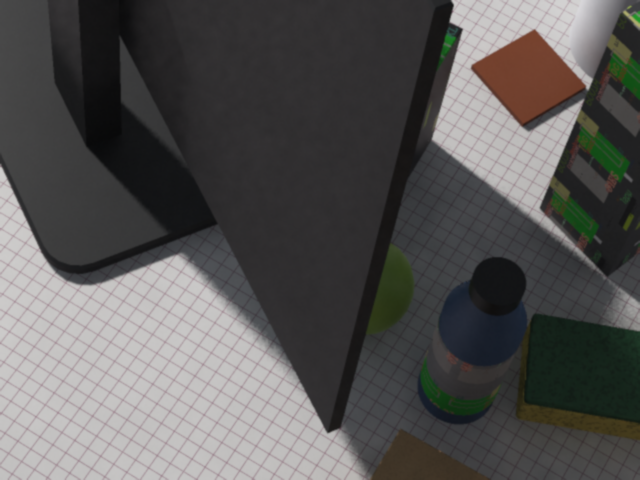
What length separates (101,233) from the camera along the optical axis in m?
1.060

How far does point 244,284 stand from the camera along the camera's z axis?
1.063 m

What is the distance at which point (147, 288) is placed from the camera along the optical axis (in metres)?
1.056

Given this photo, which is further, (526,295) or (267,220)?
(526,295)

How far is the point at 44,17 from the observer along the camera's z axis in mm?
1136

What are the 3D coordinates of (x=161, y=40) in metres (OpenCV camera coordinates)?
(-0.087, -0.110, 0.918)

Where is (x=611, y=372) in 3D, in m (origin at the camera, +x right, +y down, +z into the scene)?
(0.179, 0.081, 1.022)

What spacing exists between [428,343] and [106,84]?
0.259 metres

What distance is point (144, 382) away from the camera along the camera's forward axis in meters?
1.025

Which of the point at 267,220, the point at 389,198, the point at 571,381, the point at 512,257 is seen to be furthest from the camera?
the point at 512,257

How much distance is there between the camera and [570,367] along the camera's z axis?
102.1cm

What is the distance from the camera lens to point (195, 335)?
104.3 centimetres

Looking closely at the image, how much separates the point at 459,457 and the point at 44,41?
1.297 ft

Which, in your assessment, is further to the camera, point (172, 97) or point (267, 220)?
point (172, 97)

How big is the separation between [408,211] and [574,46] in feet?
0.590

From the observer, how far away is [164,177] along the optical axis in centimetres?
108.4

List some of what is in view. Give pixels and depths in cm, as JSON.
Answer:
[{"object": "tile", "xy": [528, 77], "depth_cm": 115.6}]

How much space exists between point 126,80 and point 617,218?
33.8 cm
